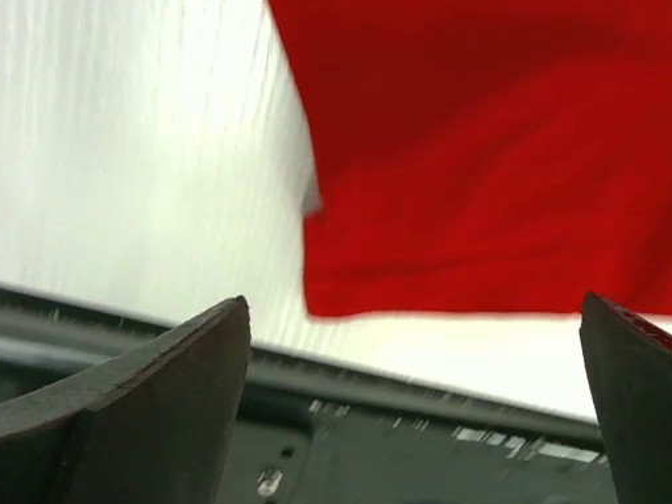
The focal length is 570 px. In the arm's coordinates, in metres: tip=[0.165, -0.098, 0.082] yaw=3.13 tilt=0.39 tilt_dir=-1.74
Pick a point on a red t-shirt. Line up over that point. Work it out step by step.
Red t-shirt: at (567, 78)
Where the gripper would land: (403, 195)
Gap right in the picture: about 0.057 m
Gap up in the picture: about 0.044 m
Picture right, in the arm's axes = (cos(yaw), sin(yaw)) = (cos(3.13), sin(3.13)) = (-1.000, 0.012)
Picture up, in the arm's axes = (-sin(yaw), cos(yaw)) = (-0.012, -1.000)
Move = gap right * picture right + gap up * picture up = 0.057 * (-1.000, 0.012) + 0.044 * (-0.012, -1.000) = (-0.058, -0.043) m
Target = tip + move = (0.165, -0.098) + (-0.058, -0.043) = (0.107, -0.141) m
Distance to move = sqrt((-0.058)^2 + (-0.043)^2) = 0.072 m
Lined up before the move (within 0.02 m)? 0.072 >= 0.02, so no
